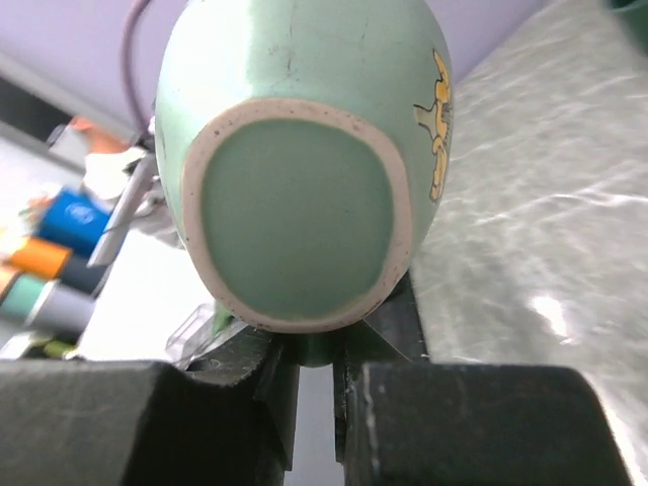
Which is closer to the camera if you compare pixel x=602, y=34 and pixel x=21, y=47?
pixel x=602, y=34
Which is closer to the camera if you compare pixel x=356, y=84 and pixel x=118, y=87?
pixel x=356, y=84
Which is closer to the camera if you compare pixel x=289, y=343 and pixel x=514, y=262?
pixel x=289, y=343
dist pixel x=289, y=343 to pixel x=1, y=273, in centimeters? Roughly is fine.
320
In three-dimensional space, how far apart are pixel x=602, y=34 and pixel x=514, y=262, in centimeters? Roughly is fine.
33
